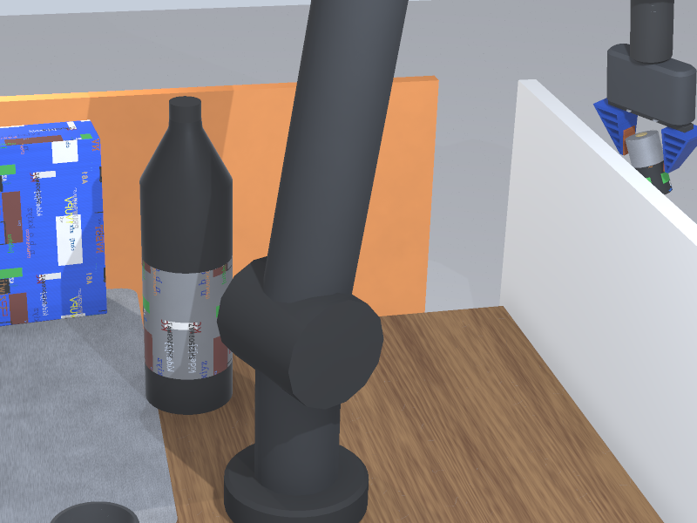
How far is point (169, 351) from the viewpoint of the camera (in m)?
1.471

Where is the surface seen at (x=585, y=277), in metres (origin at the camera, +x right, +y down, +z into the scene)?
(0.234, 0.016, 1.493)

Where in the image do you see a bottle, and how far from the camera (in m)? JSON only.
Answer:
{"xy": [186, 266], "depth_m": 1.429}

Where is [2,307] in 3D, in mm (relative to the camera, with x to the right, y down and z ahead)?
(-376, 50, 1644)

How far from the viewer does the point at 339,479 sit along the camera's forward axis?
1341 mm

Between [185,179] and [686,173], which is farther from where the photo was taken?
[686,173]

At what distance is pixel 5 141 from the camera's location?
62.25 inches

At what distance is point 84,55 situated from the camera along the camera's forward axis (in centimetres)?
539.4

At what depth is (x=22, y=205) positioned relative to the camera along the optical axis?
1602 millimetres

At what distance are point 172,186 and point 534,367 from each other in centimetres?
45.5

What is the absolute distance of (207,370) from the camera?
4.868ft

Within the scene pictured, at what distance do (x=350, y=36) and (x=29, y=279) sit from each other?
2.015 ft

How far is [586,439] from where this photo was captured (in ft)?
4.862

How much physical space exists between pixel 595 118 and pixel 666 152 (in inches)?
139.88

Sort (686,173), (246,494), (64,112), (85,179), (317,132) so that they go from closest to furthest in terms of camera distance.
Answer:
(317,132) → (246,494) → (85,179) → (64,112) → (686,173)

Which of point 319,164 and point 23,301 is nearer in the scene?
point 319,164

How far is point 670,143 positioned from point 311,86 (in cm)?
43.2

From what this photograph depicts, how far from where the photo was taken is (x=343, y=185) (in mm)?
1213
